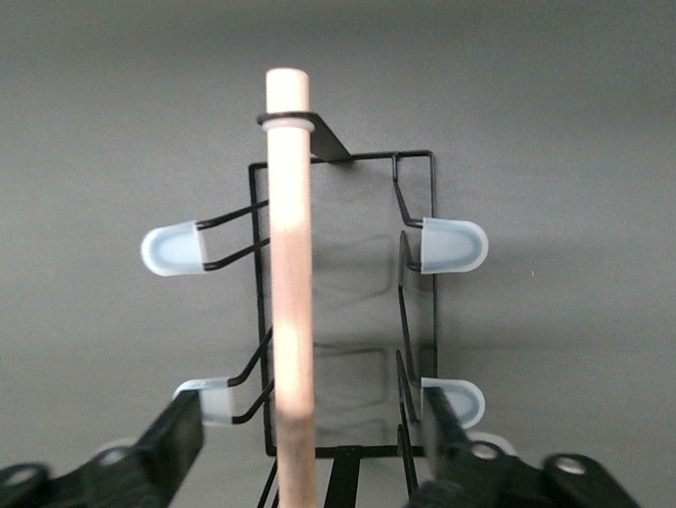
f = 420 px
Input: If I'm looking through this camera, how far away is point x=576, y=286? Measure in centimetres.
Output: I'd say 29.5 cm.
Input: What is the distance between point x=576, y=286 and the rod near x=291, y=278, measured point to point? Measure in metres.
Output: The distance is about 0.245 m.
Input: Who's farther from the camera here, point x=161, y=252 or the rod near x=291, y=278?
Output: It's point x=161, y=252.
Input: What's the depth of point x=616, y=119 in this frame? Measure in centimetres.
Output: Depth: 28.0 cm.
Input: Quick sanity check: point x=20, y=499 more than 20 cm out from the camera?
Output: No.
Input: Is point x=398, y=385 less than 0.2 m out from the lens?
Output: No.
